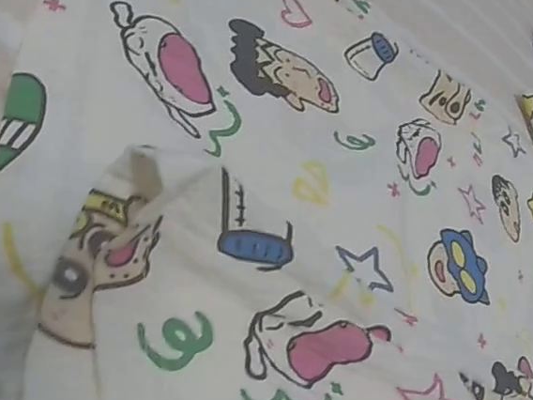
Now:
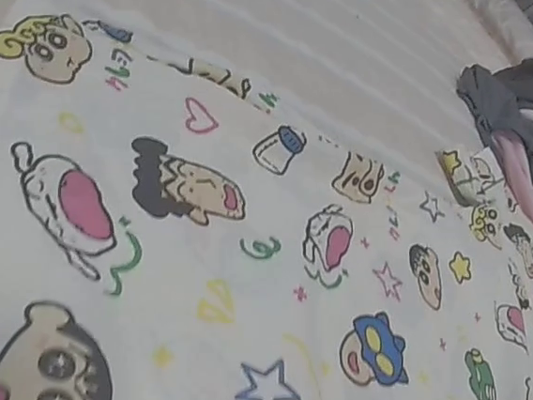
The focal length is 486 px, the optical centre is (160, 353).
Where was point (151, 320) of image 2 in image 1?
[250, 186]
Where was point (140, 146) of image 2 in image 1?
[237, 26]
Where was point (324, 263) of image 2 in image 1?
[414, 169]
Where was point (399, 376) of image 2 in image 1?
[480, 296]
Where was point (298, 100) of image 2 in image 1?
[387, 17]
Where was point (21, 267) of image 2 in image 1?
[120, 113]
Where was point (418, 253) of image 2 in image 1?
[500, 183]
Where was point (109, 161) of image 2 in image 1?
[207, 33]
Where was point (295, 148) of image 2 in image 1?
[386, 57]
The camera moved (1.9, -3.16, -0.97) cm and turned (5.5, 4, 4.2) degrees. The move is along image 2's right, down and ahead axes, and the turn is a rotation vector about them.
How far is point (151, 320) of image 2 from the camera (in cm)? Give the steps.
In image 1: (250, 186)
Lens distortion: too large to triangulate
Depth ≈ 17.9 cm
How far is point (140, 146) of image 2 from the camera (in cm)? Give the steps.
In image 1: (237, 26)
Lens distortion: too large to triangulate
Depth ≈ 20.9 cm
